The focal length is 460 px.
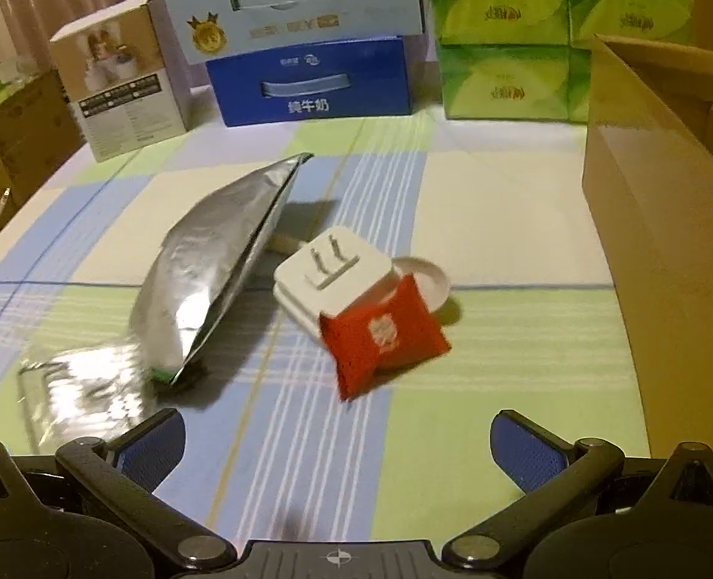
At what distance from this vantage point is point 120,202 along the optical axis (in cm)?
43.7

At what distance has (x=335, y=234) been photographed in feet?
0.913

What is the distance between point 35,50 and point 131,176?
5.291 feet

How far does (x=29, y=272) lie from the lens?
375 mm

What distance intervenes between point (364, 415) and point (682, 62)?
316 millimetres

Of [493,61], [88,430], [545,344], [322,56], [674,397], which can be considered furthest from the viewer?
[322,56]

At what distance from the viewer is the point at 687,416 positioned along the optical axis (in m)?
0.145

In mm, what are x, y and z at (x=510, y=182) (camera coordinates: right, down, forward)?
(124, -86, 355)

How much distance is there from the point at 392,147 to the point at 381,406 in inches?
10.75

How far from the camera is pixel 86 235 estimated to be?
0.402 metres

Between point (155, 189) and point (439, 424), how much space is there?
0.375 meters

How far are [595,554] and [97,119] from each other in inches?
24.07

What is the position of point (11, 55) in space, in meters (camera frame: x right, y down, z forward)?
(-1.407, -0.986, 1.350)

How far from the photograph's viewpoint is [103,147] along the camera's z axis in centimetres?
51.2

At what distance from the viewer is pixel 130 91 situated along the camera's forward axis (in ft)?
1.558

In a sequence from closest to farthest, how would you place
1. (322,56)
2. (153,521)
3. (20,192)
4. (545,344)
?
1. (153,521)
2. (545,344)
3. (322,56)
4. (20,192)

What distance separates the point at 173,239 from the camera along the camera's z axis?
0.279m

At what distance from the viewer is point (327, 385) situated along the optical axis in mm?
244

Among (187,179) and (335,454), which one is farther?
(187,179)

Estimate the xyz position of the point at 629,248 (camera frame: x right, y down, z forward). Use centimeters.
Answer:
(15.2, -2.3, 22.8)

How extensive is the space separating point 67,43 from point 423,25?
0.401 metres

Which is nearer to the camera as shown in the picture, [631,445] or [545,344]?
[631,445]

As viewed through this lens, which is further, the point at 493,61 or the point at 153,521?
the point at 493,61
